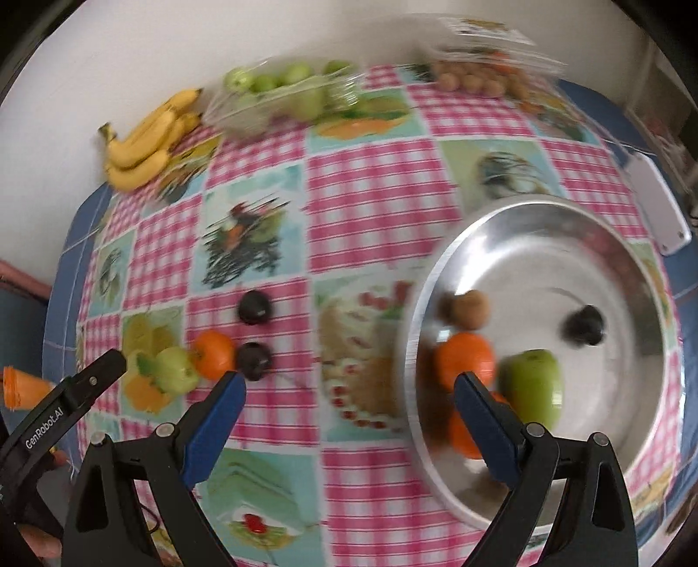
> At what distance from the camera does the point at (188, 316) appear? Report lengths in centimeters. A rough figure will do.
About 21 cm.
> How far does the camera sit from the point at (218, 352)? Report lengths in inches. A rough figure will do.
The camera is 6 in from the point at (218, 352).
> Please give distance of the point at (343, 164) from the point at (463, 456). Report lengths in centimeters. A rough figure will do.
That's roughly 25 cm.
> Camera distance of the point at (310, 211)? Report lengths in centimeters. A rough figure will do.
It's about 21 cm away.
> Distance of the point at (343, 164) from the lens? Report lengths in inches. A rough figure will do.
About 9 in.
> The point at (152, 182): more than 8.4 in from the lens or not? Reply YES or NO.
YES
